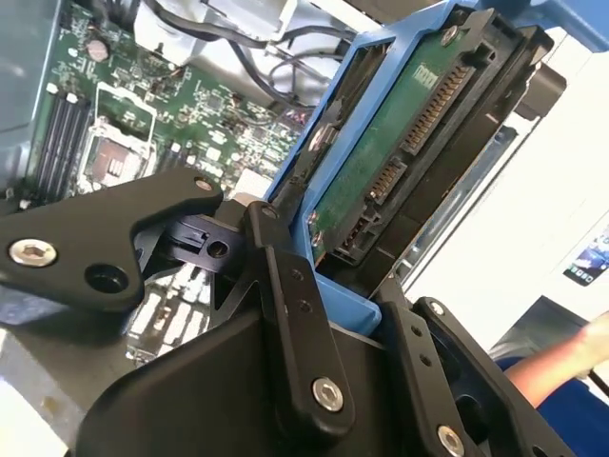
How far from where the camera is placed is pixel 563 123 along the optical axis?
0.460 meters

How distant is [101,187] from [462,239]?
0.483 metres

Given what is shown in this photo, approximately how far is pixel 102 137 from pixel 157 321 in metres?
0.234

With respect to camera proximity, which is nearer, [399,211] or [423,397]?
[423,397]

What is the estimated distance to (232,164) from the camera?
1.483ft

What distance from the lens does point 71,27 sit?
1.277ft

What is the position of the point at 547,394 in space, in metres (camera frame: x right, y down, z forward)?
(0.545, 0.374, 0.830)

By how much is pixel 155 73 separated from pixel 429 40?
1.217ft

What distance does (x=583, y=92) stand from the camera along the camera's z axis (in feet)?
1.457

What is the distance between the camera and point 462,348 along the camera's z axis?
10.5cm

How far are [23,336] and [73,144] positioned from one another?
1.476 feet

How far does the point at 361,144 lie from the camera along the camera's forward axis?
12.6 cm

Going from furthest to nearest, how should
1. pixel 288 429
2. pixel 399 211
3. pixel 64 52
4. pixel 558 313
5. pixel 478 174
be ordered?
pixel 558 313 → pixel 64 52 → pixel 478 174 → pixel 399 211 → pixel 288 429

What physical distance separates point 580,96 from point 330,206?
0.478 m

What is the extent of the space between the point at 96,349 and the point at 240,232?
0.053m

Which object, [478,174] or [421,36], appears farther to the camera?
[478,174]

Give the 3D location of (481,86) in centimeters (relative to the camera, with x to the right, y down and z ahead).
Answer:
(4.7, -3.8, 10.0)

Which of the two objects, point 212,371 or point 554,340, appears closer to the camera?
point 212,371

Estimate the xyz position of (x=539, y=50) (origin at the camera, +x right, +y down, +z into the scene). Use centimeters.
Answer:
(6.1, -4.5, 9.6)

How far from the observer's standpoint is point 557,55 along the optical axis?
1.404ft

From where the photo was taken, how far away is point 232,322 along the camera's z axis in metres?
0.080

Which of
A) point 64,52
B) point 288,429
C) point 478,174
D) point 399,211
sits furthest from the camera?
point 64,52

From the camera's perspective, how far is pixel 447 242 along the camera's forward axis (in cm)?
33.7
